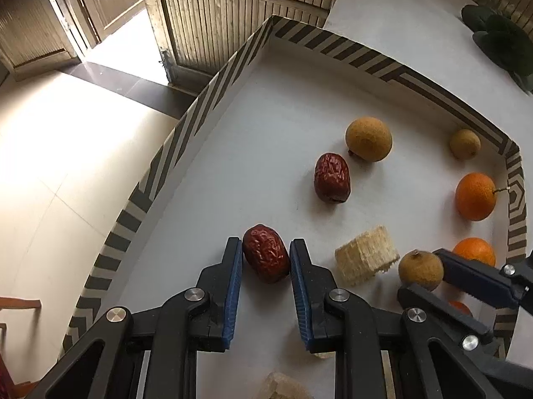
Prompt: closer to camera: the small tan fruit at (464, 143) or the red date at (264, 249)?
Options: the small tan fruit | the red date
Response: the red date

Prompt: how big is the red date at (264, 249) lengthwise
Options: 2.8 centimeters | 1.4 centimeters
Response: 2.8 centimeters

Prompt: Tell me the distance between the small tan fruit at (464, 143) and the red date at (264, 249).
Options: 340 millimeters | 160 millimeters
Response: 160 millimeters

